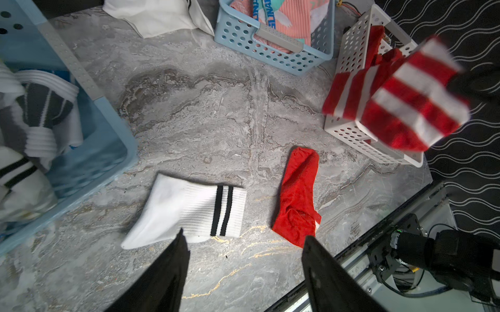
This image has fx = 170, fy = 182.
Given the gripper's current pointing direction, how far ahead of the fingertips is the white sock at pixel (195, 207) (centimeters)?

13.2cm

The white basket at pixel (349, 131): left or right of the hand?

Right

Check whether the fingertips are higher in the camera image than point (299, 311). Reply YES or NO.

YES

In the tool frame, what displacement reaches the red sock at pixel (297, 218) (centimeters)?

9.0cm right; 15.3cm down; 15.9cm forward

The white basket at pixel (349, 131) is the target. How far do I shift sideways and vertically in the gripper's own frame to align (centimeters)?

20.6cm right; 4.1cm down

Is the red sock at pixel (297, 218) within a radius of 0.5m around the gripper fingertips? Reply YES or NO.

YES

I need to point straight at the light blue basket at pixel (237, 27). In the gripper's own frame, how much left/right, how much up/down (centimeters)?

1.5cm left; 12.3cm up

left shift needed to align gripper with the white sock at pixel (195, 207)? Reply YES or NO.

YES

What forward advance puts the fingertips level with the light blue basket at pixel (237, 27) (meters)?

0.266m

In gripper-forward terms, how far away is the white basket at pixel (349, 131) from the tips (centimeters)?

26.2cm

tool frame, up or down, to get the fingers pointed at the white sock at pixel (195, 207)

Down

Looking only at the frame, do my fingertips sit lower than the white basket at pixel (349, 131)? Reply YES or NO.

YES

